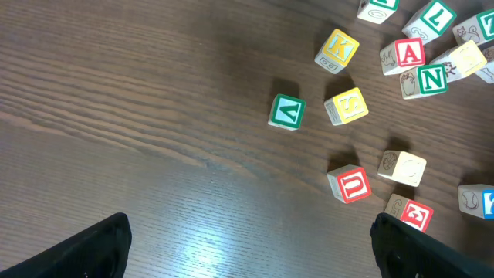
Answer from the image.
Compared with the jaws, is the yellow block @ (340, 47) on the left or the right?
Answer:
right
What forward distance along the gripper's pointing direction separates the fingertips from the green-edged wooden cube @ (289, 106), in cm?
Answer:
17.5 cm
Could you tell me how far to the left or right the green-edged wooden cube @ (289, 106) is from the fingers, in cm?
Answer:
right 4.1 cm
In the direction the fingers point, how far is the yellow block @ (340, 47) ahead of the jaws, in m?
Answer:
0.206 m
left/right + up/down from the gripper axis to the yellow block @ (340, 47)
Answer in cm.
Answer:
right 9.6 cm / up 4.4 cm
